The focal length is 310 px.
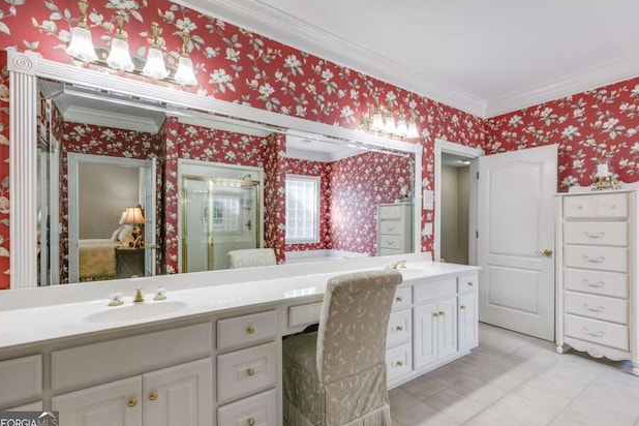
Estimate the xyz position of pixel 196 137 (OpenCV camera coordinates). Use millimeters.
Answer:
(-763, -475, 1942)

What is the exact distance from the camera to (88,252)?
1.66 meters

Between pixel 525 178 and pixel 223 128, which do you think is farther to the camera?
pixel 525 178

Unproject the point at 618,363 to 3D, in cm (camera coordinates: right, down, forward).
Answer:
(253, 127, 258)

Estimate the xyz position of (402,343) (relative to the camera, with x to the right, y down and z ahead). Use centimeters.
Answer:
(59, 93, 220)

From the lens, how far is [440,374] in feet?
7.90

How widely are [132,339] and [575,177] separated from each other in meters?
3.86

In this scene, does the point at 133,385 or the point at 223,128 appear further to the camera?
the point at 223,128

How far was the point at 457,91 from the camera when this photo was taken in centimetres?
331

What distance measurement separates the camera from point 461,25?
7.15 feet

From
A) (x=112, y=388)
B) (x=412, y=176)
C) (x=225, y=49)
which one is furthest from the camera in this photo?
(x=412, y=176)

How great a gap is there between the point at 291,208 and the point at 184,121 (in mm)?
907

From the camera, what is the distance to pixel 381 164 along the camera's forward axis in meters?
2.88

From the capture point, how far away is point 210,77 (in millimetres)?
1950

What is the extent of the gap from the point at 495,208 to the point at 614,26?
1825 mm

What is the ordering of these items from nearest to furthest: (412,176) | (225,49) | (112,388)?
1. (112,388)
2. (225,49)
3. (412,176)

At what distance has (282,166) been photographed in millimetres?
2269

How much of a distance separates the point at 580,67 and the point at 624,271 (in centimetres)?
184

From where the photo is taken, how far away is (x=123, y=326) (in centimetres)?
119

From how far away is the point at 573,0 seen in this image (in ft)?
6.30

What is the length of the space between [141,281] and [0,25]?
53.3 inches

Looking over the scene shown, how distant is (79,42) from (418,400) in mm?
2829
